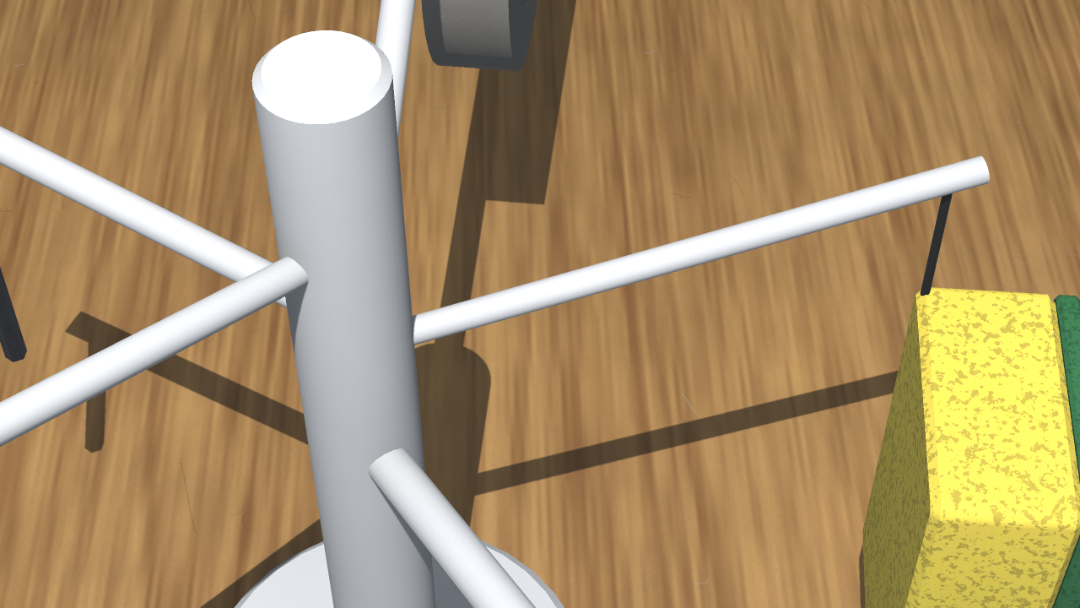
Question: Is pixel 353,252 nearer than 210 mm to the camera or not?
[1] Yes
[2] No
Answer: [2] No

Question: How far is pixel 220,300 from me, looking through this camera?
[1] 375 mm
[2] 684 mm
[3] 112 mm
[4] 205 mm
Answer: [1] 375 mm

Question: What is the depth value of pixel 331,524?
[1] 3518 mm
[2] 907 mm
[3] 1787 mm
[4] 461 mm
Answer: [4] 461 mm

